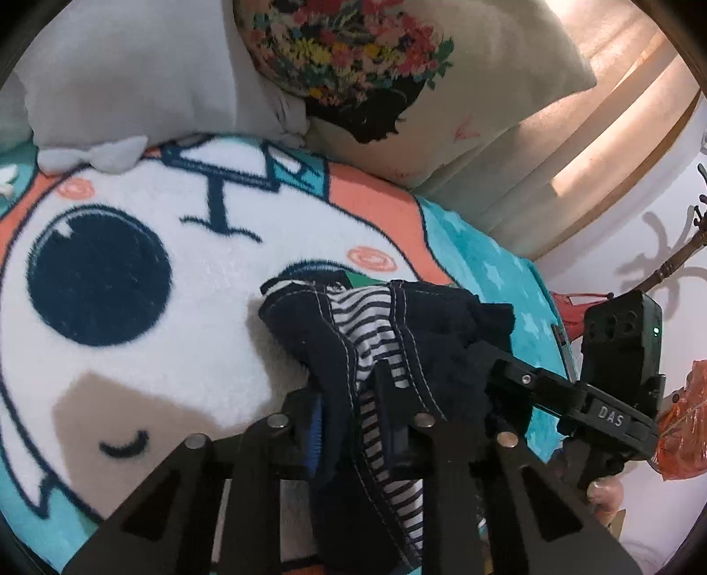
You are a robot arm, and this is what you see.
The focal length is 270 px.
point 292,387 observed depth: 13.3cm
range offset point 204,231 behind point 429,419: 7.5cm
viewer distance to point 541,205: 47.7cm
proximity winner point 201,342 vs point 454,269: Point 201,342
